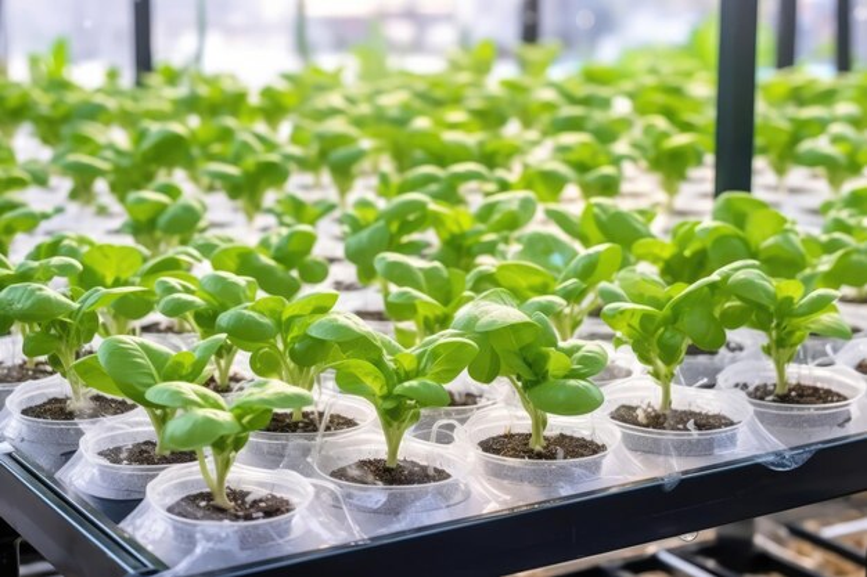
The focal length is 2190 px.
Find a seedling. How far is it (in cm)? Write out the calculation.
Location: (389, 371)
Opposite edges: (308, 335), (448, 393)
Span in pixels = sqrt((448 - 308)**2 + (393 - 335)**2) = 152 px
Physical span ~ 6.0 cm
Depth = focal length * physical span / span in pixels = 2190 * 6.0 / 152 = 86.4 cm
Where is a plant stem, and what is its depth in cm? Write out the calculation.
Location: (533, 415)
Opposite edges: (510, 377), (543, 447)
Span in pixels = sqrt((543 - 510)**2 + (447 - 377)**2) = 77 px
Physical span ~ 3.3 cm
Depth = focal length * physical span / span in pixels = 2190 * 3.3 / 77 = 93.9 cm
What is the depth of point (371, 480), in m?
0.89
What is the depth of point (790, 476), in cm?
93.5
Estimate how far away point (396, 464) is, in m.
0.91
